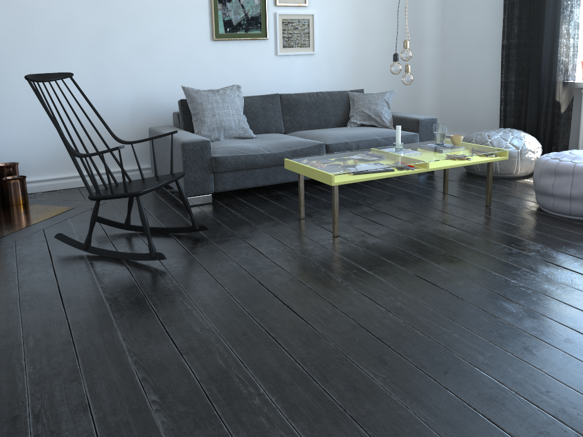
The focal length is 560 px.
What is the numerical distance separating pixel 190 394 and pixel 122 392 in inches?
9.1

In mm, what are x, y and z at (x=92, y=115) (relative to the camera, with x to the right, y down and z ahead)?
(-1698, -879, 4658)

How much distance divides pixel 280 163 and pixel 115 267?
171 centimetres

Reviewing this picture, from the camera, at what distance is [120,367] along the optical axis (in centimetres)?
203

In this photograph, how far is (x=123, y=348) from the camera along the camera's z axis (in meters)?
2.16

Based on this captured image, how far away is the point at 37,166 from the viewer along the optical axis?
15.0 feet

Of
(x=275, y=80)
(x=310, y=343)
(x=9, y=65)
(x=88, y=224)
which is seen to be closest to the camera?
(x=310, y=343)

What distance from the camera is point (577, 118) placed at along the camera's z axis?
501 cm

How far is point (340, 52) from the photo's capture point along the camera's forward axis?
18.4ft

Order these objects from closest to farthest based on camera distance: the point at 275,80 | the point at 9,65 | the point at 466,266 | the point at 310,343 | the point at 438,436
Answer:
the point at 438,436
the point at 310,343
the point at 466,266
the point at 9,65
the point at 275,80

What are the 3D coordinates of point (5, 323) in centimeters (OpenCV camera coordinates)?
(-120, 44, 237)

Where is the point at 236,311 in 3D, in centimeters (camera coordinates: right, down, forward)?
(-24, 40, 243)

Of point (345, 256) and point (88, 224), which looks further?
point (88, 224)

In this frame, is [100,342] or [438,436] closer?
[438,436]

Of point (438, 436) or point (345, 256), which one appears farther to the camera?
point (345, 256)

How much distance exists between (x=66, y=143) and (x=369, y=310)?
184 centimetres

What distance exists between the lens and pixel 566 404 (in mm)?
1774

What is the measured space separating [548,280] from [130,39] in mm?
3735

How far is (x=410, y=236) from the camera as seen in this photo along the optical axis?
3320 mm

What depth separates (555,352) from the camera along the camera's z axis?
6.75 ft

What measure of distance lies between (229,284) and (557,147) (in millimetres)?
3590

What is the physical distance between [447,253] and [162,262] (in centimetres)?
153

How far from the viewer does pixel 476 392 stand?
6.05ft
